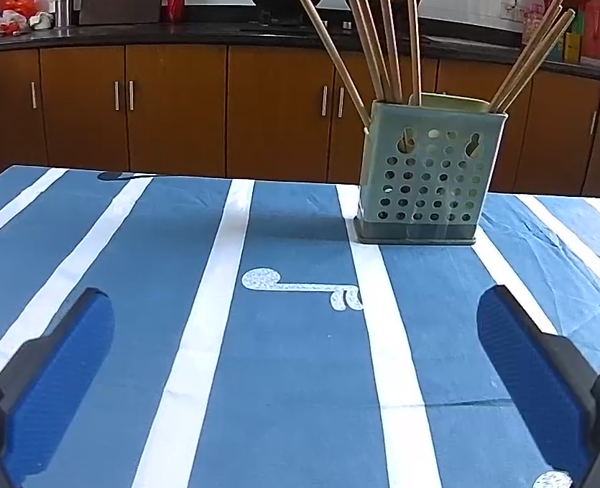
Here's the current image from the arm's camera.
Query: Work out whether the spot at 460,22 or the spot at 66,77 is the more distant one.
Result: spot at 460,22
Query: What's the camera depth reading for the spot at 67,45 in m?
Result: 1.32
Query: I'd like the distance from the camera to the spot at 471,355. (in m)
Result: 0.29
Query: Who is nearer to the camera, the spot at 219,326 or the spot at 293,49?
Result: spot at 219,326
Query: Work out how far the spot at 297,103 is from the camera's viewpoint. (in m)
Result: 1.47
Query: I'm wondering how far the spot at 297,103 is from the spot at 67,45. (in m)
Result: 0.88
Query: How far is the spot at 460,22 to the spot at 471,355 in m?
Result: 2.00
